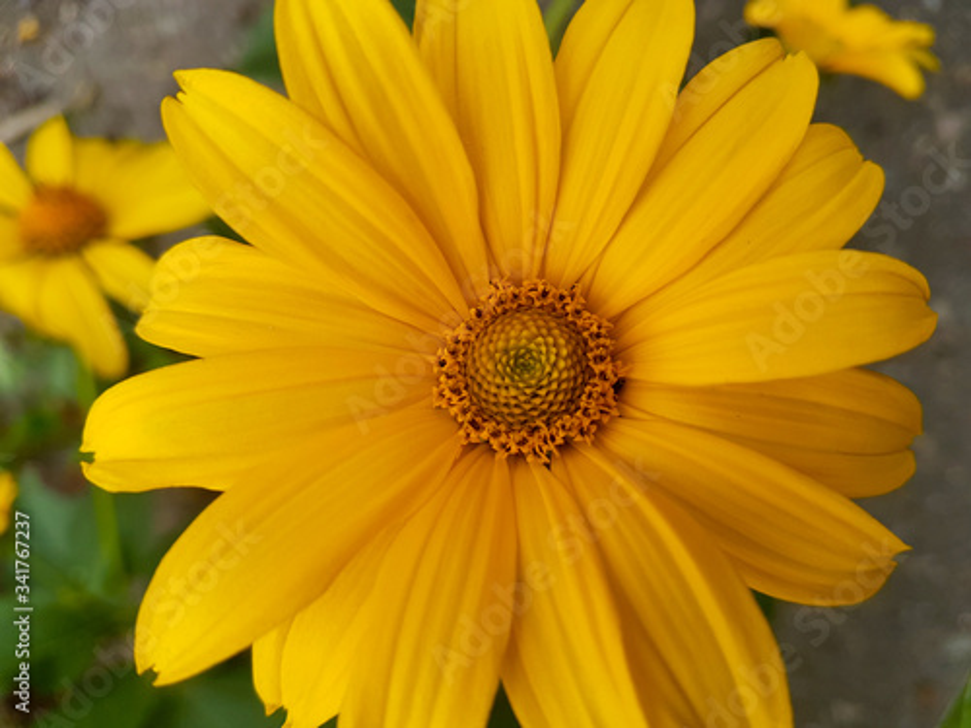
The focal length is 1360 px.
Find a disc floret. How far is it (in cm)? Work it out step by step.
Pixel: (529, 371)
Opposite edges: (435, 391), (610, 352)
Size in the image = √((610 - 435)² + (391 - 352)²) = 179 px
Actual size ≈ 1.5 cm
Depth = focal length · actual size / size in the image = 1360 · 1.5 / 179 = 11.4 cm
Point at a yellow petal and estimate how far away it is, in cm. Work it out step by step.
Pixel: (237, 414)
Opposite edges: (82, 449), (428, 371)
Size in the image = √((428 - 82)² + (449 - 371)²) = 355 px
Actual size ≈ 2.7 cm
Depth = focal length · actual size / size in the image = 1360 · 2.7 / 355 = 10.3 cm
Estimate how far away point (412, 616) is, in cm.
9.8
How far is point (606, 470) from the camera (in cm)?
10.7
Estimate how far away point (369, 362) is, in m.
0.108
